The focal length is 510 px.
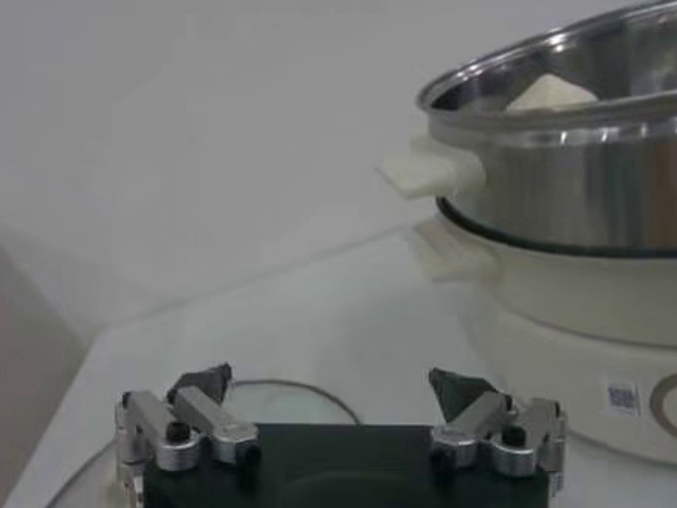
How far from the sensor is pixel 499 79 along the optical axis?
421mm

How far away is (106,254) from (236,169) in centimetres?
20.4

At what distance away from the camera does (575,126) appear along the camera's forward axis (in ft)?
0.770

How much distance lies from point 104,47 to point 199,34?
0.350 ft

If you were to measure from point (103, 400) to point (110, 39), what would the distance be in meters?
0.394

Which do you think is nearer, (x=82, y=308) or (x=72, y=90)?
(x=72, y=90)

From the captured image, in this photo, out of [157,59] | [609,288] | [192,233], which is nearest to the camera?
[609,288]

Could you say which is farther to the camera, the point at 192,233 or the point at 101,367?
the point at 192,233

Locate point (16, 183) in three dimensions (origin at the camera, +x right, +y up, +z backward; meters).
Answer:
(-0.393, 0.086, -0.598)

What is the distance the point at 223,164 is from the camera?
616 millimetres

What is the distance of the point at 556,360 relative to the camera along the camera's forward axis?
316 millimetres

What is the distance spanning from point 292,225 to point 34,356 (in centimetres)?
40.5

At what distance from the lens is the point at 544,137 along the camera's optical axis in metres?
0.247

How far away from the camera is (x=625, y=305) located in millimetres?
266

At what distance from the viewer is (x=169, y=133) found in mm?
596

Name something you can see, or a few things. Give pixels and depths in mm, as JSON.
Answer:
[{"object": "steamer", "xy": [622, 166], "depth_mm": 231}]

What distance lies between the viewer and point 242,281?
0.671 m

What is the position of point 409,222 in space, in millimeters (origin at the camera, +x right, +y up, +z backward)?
(91, 41, -669)
